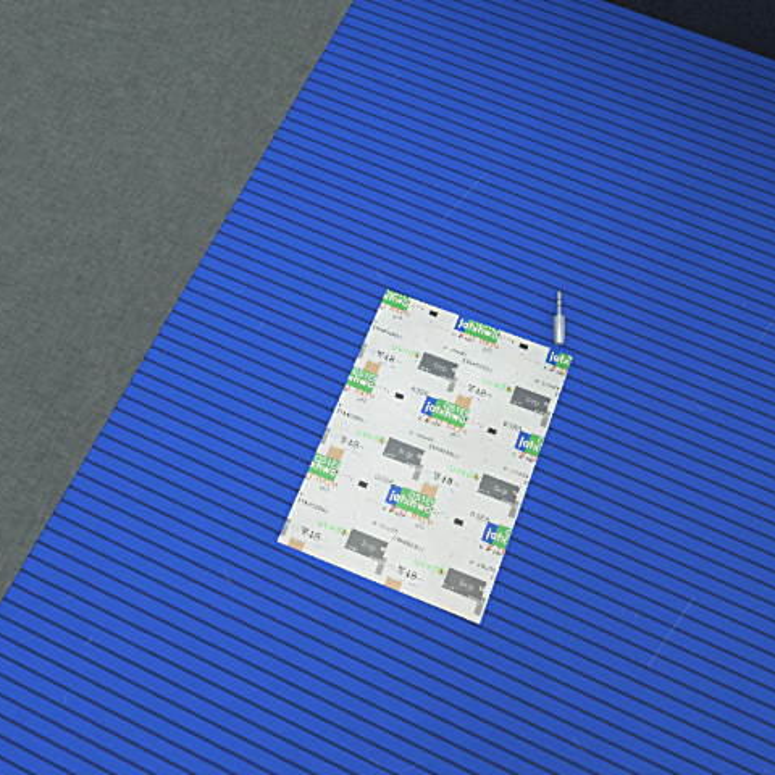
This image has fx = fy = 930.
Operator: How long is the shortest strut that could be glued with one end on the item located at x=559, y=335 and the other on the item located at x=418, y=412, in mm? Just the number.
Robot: 6
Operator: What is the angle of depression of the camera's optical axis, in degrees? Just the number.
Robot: 69
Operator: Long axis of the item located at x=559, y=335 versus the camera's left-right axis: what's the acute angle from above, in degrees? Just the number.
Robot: 86
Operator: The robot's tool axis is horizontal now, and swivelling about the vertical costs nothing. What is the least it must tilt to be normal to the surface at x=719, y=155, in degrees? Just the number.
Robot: 90
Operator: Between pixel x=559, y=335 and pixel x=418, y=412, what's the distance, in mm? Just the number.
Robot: 170
